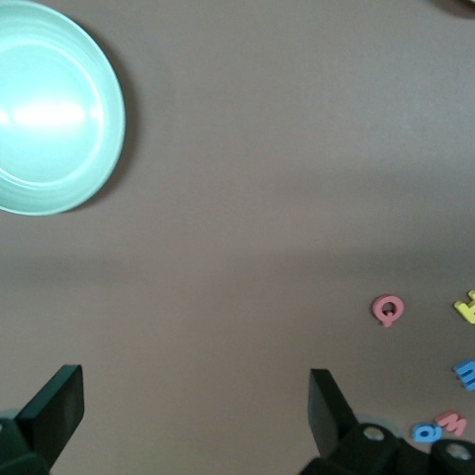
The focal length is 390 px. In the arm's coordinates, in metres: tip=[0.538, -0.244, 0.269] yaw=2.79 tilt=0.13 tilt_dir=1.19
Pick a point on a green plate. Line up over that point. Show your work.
Green plate: pixel (23, 111)
Going straight down, the gripper lands at: (212, 244)
Offset right in the image ≈ -0.189 m
Offset up in the image ≈ 0.145 m
Image right, in the arm's axes = (cos(yaw), sin(yaw)) = (cos(2.79), sin(2.79)) = (-0.939, 0.344)
Image up, in the arm's axes = (-sin(yaw), cos(yaw)) = (-0.344, -0.939)
Move = offset right · image right + offset up · image up = -0.189 · (-0.939, 0.344) + 0.145 · (-0.344, -0.939) = (0.128, -0.201) m
Target = tip + move = (0.538, -0.244) + (0.128, -0.201) = (0.666, -0.445) m
Distance to move = √(0.128² + (-0.201)²) = 0.238 m
Lined up to begin with (within 0.02 m)? 0.238 ≥ 0.02, so no
